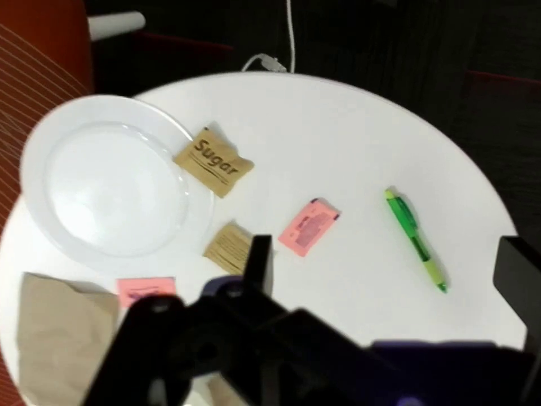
What depth does the camera see the spot at (531, 128) at? 109.1cm.
How far back from the lens is the spot at (332, 79)? 107.2cm.
Tell me how far into the scene the spot at (213, 223) sits, measured from the camera. 43.2cm.
Find the distance between the spot at (319, 324) and the camera. 9.3cm.
depth of the spot at (463, 315) 45.2cm.
From where this photo was taken, how far away is the spot at (514, 193)? 115.7cm.
How far does the spot at (23, 163) lie from the point of view of this shot? 41.8cm.
